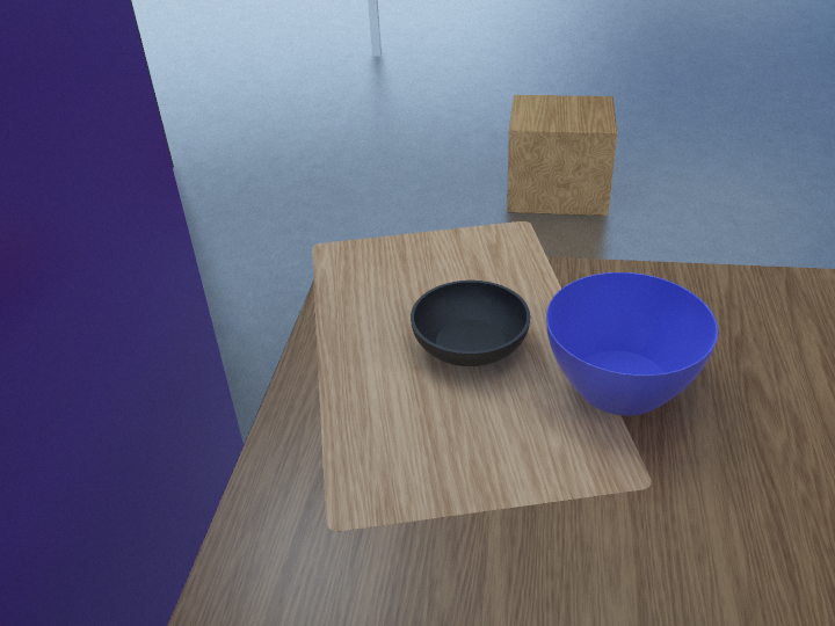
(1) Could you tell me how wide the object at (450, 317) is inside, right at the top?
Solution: About 6.1 inches.
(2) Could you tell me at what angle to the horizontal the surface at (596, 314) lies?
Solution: About 66 deg.
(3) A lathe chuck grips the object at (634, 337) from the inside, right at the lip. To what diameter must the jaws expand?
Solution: About 8.0 inches.
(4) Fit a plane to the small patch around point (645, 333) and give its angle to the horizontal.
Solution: About 61 deg.
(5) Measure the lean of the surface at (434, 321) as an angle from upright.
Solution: About 48 deg.
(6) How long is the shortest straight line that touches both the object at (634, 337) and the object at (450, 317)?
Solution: About 1.7 inches.
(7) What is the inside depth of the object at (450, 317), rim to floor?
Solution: About 1.8 inches.
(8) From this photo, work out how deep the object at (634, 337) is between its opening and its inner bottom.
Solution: About 4.0 inches.
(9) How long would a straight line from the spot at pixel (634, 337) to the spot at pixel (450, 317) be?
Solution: About 10.3 inches.
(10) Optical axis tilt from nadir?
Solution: About 52 deg.
